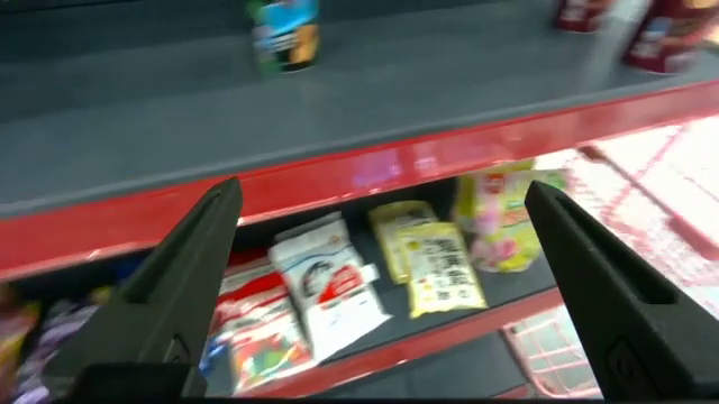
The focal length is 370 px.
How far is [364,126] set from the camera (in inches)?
12.50

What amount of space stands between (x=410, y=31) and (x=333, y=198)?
304mm

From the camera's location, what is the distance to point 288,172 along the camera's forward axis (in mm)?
288

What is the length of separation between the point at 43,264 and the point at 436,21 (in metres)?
0.519

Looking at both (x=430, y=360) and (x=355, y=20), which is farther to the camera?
(x=430, y=360)

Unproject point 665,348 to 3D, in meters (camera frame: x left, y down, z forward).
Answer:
(-0.058, 0.026, 0.068)

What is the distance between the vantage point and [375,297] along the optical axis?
0.662 meters

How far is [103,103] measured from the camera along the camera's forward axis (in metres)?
0.366

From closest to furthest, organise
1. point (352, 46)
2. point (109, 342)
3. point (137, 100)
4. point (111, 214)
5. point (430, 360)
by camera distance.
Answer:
point (109, 342), point (111, 214), point (137, 100), point (352, 46), point (430, 360)

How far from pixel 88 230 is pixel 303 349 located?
1.304 feet

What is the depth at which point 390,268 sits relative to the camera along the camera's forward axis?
0.700 metres

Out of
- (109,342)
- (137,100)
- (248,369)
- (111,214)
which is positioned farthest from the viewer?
(248,369)

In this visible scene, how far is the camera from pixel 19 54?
1.435 ft

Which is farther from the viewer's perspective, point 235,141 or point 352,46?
point 352,46

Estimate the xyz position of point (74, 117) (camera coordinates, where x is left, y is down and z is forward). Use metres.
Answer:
(0.269, -0.089, 0.350)

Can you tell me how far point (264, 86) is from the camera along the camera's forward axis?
38.0cm

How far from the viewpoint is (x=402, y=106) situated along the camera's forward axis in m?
0.342

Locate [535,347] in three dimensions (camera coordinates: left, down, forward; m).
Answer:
(-0.495, 0.380, 1.013)

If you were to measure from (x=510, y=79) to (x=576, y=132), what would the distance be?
8.5 centimetres

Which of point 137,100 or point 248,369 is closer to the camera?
point 137,100

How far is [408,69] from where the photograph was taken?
401mm

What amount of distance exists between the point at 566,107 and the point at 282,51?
0.936ft

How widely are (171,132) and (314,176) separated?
13.8cm
